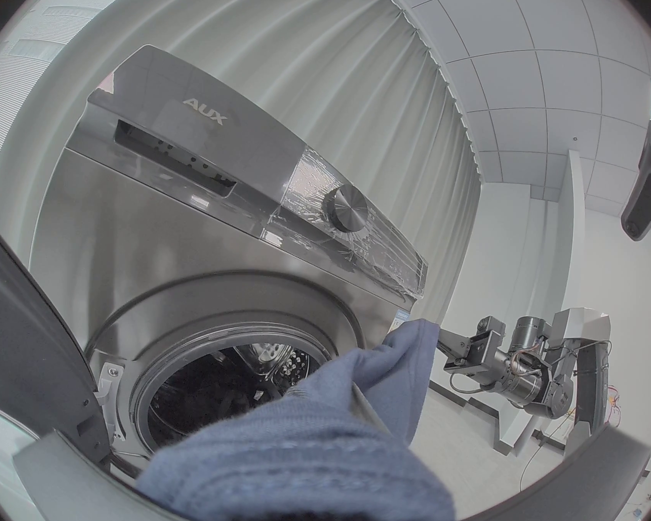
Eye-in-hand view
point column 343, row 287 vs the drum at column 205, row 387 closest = point column 343, row 287
